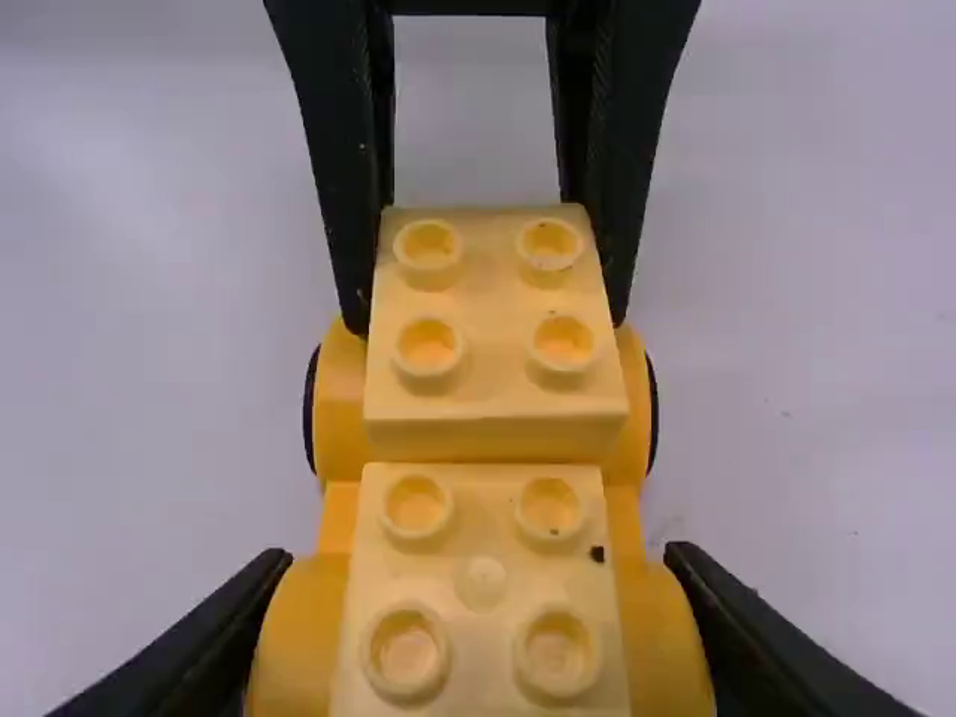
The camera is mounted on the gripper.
> So how far away from us is the block @ (493, 366) in this picture?
approximately 0.079 meters
> will need to grip the block @ (493, 366), how wide is it
approximately 0.033 meters
